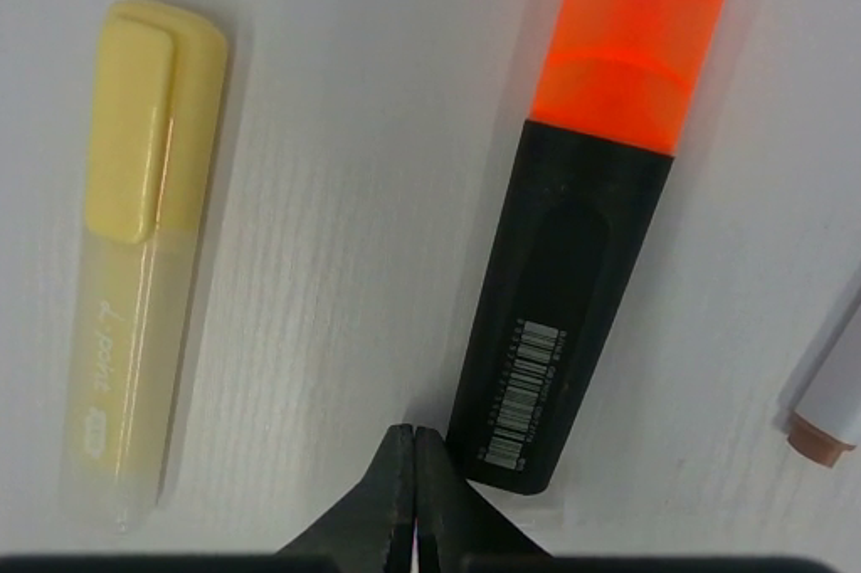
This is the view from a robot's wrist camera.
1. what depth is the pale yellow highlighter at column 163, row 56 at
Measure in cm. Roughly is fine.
It's 12cm away.
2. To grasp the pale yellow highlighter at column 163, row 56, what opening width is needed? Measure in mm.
About 23mm, judging by the image.
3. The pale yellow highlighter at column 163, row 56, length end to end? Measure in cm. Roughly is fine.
That's around 11cm.
